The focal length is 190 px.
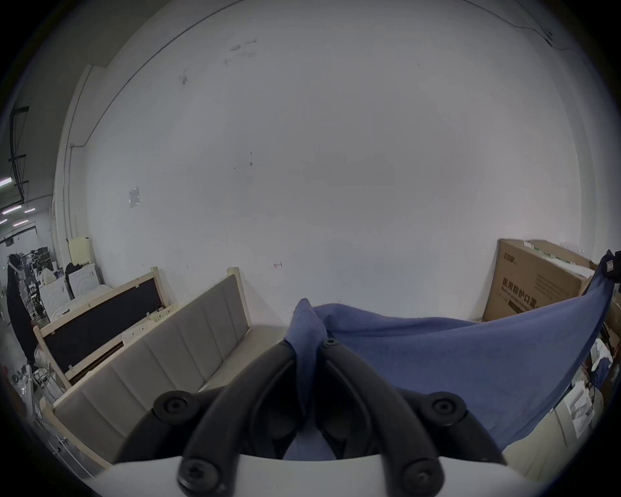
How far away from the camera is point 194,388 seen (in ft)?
1.809

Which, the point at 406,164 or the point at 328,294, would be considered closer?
the point at 406,164

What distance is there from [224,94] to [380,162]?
0.992m

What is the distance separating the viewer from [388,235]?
0.831 metres

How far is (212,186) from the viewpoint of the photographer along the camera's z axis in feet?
3.139

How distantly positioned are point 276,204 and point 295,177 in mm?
164

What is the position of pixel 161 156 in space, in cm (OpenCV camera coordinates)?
(-110.1, -68.6, 99.2)

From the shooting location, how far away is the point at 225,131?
860 mm

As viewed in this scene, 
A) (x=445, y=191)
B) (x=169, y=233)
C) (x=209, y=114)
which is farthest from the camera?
(x=169, y=233)

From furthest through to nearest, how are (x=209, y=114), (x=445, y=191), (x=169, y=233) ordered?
(x=169, y=233) > (x=209, y=114) > (x=445, y=191)

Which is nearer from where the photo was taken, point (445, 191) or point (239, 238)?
point (445, 191)

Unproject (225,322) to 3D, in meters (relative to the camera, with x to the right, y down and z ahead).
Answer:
(-0.437, 0.378, 0.855)

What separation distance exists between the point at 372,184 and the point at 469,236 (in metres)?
0.572

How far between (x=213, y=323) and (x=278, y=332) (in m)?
0.392

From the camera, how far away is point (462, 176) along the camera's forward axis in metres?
0.668

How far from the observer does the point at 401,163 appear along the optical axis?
0.735 metres

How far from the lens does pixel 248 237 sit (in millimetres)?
984

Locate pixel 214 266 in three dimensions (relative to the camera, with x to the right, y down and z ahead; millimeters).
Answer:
(-606, 109, 1081)

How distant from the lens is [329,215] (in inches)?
34.17

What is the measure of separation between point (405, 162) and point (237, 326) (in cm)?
120.2

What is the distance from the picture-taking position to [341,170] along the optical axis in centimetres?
80.4

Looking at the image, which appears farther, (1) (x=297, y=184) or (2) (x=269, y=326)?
(2) (x=269, y=326)

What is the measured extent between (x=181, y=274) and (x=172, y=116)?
118.8 cm
